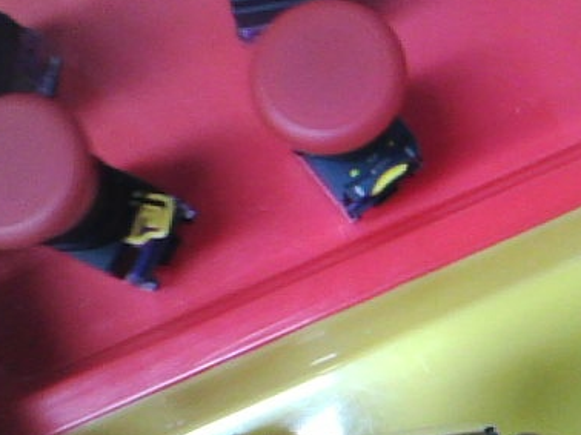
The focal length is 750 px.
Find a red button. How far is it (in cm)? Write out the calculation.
Pixel: (328, 69)
Edges: (274, 130), (383, 21)
Apparent size = sqrt((383 - 274)**2 + (130 - 21)**2) = 154 px
Actual size ~ 3.7 cm
Depth = focal length * actual size / apparent size = 750 * 3.7 / 154 = 18.0 cm
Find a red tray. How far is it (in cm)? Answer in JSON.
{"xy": [577, 66], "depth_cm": 26.0}
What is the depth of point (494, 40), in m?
0.26
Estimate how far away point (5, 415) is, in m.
0.22
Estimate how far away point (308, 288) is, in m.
0.22
